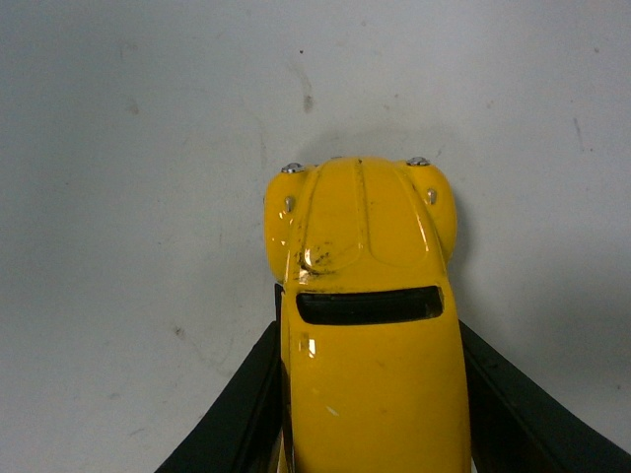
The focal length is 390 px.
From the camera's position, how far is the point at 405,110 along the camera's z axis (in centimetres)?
12.5

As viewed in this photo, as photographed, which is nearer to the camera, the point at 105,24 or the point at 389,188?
the point at 389,188

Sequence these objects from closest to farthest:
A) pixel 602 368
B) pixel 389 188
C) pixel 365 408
pixel 365 408
pixel 389 188
pixel 602 368

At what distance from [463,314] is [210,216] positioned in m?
0.081

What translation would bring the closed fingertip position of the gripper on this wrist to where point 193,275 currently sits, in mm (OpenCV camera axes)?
(-44, -12, 15)

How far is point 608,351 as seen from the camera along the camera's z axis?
0.116m

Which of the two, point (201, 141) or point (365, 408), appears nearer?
point (365, 408)

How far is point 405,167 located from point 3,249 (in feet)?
0.389

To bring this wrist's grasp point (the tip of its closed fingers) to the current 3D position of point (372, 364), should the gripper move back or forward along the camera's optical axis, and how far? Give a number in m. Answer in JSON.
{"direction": "back", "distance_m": 0.024}

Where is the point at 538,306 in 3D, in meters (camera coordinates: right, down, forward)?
(0.067, 0.020, 0.117)

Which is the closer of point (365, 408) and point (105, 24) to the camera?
point (365, 408)

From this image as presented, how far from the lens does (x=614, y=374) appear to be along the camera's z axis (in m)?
0.115

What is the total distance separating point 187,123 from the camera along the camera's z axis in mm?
123

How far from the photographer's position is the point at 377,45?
12.7cm

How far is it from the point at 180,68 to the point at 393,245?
0.091 meters

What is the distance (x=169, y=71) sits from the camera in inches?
4.92

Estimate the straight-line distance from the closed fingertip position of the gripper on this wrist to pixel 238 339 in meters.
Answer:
0.034

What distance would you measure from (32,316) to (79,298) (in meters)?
0.014

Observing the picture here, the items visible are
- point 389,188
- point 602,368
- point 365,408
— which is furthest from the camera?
point 602,368

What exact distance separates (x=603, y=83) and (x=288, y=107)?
0.103 metres

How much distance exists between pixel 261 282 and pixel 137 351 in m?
0.041

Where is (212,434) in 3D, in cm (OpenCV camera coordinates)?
(-1.7, 3.2, 6.4)

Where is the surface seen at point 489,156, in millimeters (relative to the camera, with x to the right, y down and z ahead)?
(55, -27, 123)

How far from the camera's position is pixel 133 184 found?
0.390ft

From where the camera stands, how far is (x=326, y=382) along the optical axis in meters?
0.075

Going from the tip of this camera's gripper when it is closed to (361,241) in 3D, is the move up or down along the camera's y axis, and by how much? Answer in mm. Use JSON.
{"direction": "up", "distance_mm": 22}

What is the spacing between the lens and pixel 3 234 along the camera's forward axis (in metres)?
0.116
